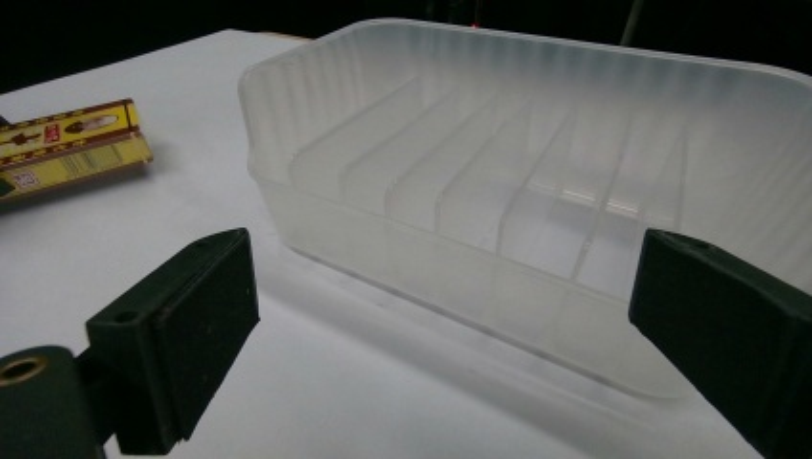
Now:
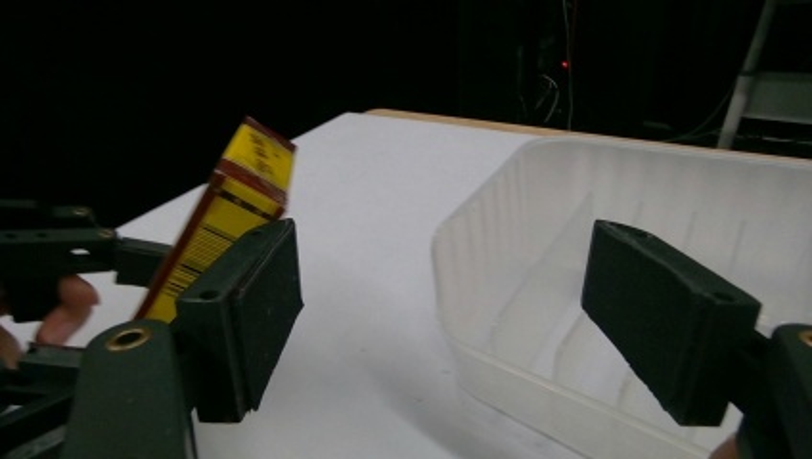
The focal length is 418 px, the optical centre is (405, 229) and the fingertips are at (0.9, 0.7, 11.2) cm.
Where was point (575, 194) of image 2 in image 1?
[407, 78]
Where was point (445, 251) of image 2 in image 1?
[257, 96]
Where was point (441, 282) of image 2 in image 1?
[254, 127]
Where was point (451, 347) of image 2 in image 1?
[264, 196]
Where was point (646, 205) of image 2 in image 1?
[467, 89]
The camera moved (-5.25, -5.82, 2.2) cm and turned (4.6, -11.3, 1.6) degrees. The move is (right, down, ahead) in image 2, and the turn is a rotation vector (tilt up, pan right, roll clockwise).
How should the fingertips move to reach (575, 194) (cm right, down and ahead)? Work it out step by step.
Same point in image 1: (407, 78)
Lens distortion: small
Corrected for the turn = (407, 78) rotated by (-4.6, 11.3, -1.6) degrees = (486, 111)
Disparity in x = 486 - 575 = -89 px
Pixels from centre = 486 - 405 = 81 px
Depth = (focal length * move right - pixels from centre * move ahead) / disparity = (418 * (-5.25) - 81 * 2.2) / (-89) = (-2194.5 - 178.2) / (-89) = -2372.7 / (-89) = 26.7 cm
Right of the camera = (x - centre x) * depth / focal length = (575 - 405) * 26.7 / 418 = 10.9 cm
Down from the camera = (y - centre y) * depth / focal length = (194 - 229) * 26.7 / 418 = -2.2 cm
Offset = (right, down, depth) - fingertips = (10.9, -2.2, 26.7) - (0.9, 0.7, 11.2) = (10.0, -2.9, 15.5) cm
If I closed now, would that point be between the fingertips? no
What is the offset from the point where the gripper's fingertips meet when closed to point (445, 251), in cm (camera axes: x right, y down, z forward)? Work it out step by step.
Same point in image 1: (257, 96)
Lens distortion: small
Corrected for the turn = (257, 96) rotated by (-4.6, 11.3, -1.6) degrees = (344, 140)
Disparity in y = 140 - 251 = -111 px
Pixels from centre = 140 - 229 = -89 px
Depth = (focal length * move down - pixels from centre * move ahead) / disparity = (418 * (-5.82) - (-89) * 2.2) / (-111) = (-2432.76 - (-195.8)) / (-111) = -2236.96 / (-111) = 20.2 cm
Right of the camera = (x - centre x) * depth / focal length = (445 - 405) * 20.2 / 418 = 1.9 cm
Down from the camera = (y - centre y) * depth / focal length = (251 - 229) * 20.2 / 418 = 1.1 cm
Offset = (right, down, depth) - fingertips = (1.9, 1.1, 20.2) - (0.9, 0.7, 11.2) = (1.0, 0.4, 9.0) cm
If I closed now, would that point be between the fingertips? no
